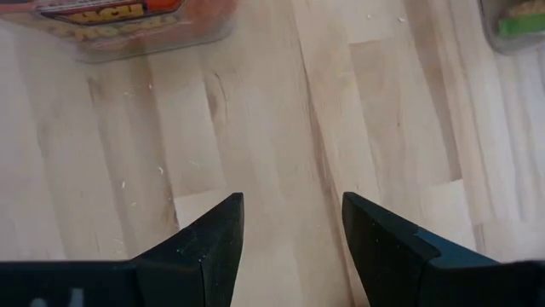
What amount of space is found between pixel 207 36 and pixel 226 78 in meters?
0.040

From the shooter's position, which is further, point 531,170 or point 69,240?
point 531,170

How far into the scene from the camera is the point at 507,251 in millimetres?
287

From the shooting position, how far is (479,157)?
28.2 cm

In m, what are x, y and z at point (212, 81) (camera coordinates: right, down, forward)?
(-0.050, -0.065, 0.240)

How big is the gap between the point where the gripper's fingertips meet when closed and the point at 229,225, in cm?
3.8

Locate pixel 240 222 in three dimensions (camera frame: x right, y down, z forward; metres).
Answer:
(-0.010, 0.023, 0.094)

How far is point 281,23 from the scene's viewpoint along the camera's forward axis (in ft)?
0.820

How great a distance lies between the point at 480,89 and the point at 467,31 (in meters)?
0.061

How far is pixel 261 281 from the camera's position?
245 mm

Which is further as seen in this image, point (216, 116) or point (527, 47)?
point (527, 47)

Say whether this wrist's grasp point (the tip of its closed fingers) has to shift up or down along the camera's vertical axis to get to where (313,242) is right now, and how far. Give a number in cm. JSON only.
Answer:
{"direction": "down", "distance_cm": 6.1}

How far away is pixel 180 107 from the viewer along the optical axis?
23.6 cm

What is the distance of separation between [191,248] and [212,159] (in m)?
0.181

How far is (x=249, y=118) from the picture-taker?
24.5 cm

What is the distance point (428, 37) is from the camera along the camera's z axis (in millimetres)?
273

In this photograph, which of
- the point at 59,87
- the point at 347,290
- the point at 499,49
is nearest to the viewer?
the point at 59,87

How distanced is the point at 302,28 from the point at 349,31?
0.046 m

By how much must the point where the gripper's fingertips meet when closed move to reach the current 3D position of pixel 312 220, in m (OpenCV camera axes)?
(0.028, 0.041, 0.144)

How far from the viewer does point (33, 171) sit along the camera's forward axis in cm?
21.8

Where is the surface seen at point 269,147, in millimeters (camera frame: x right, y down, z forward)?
(0, -7, 247)

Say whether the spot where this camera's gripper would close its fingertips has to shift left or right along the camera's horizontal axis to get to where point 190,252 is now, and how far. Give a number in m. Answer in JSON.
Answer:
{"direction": "left", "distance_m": 0.028}

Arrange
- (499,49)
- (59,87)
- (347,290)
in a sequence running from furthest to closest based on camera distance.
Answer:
(499,49) > (347,290) > (59,87)

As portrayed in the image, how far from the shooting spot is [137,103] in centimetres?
23.1

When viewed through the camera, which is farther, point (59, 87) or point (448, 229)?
point (448, 229)

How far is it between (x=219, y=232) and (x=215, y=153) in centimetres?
17.4

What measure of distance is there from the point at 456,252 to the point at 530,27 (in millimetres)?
346
